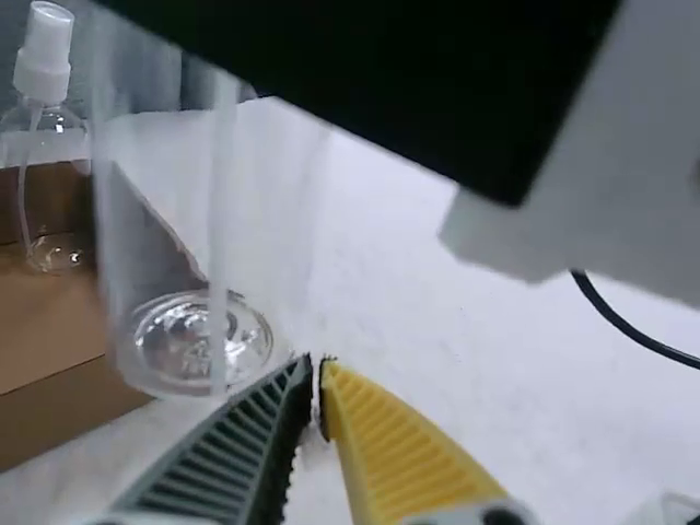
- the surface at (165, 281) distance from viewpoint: 33 cm
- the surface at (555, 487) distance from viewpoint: 27 cm
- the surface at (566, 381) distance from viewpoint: 33 cm
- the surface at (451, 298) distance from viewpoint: 37 cm
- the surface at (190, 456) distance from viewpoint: 9 cm
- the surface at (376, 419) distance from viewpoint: 10 cm
